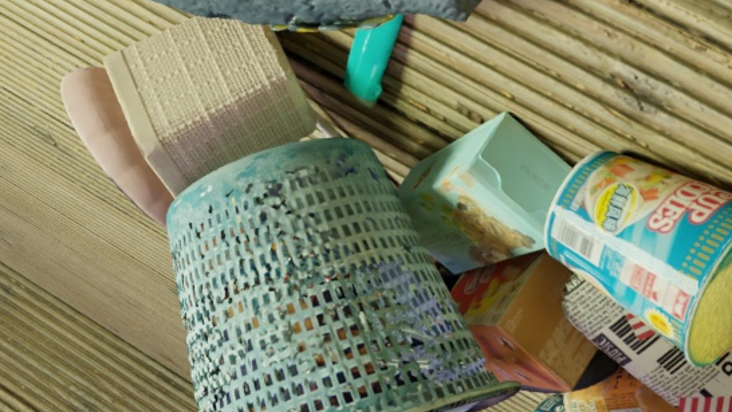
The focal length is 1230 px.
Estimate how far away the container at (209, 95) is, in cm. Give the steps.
Endpoints: (128, 128), (286, 57)
Real span ≈ 11.7 cm
Apparent span = √((286 - 128)² + (128 - 57)²) = 173 px
Distance from the camera = focal length · real span / apparent span = 1230 · 11.7 / 173 = 83.2 cm
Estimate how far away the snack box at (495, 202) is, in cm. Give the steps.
Endpoints: (425, 247), (566, 162)
Real span ≈ 11.1 cm
Apparent span = √((566 - 425)² + (247 - 162)²) = 165 px
Distance from the camera = focal length · real span / apparent span = 1230 · 11.1 / 165 = 82.7 cm
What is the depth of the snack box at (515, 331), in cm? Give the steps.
Endpoints: (509, 259), (555, 392)
Real span ≈ 10.1 cm
Apparent span = √((555 - 509)² + (392 - 259)²) = 141 px
Distance from the camera = focal length · real span / apparent span = 1230 · 10.1 / 141 = 88.1 cm
